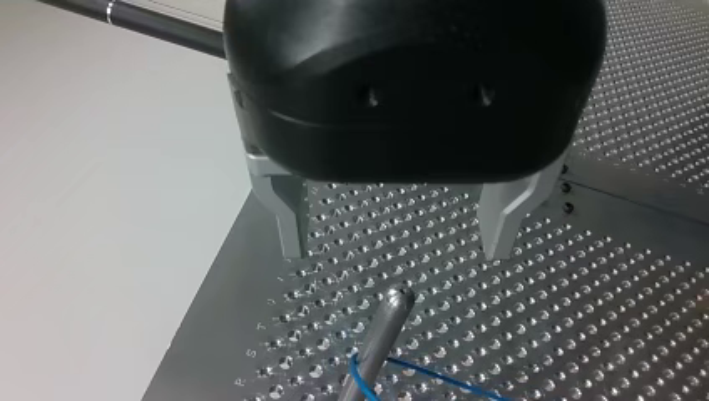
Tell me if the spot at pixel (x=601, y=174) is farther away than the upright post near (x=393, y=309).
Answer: Yep.
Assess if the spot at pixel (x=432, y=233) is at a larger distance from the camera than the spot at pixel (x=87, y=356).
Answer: Yep.
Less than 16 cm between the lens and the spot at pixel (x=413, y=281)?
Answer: Nope.
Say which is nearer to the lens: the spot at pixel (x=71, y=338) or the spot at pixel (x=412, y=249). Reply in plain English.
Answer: That would be the spot at pixel (x=71, y=338).
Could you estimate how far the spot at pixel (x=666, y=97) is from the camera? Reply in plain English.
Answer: Roughly 70.7 cm.
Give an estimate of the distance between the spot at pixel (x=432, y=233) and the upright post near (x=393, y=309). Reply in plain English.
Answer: I'd say 24.9 cm.
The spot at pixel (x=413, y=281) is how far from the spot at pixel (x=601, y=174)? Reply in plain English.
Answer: Approximately 28.2 cm.
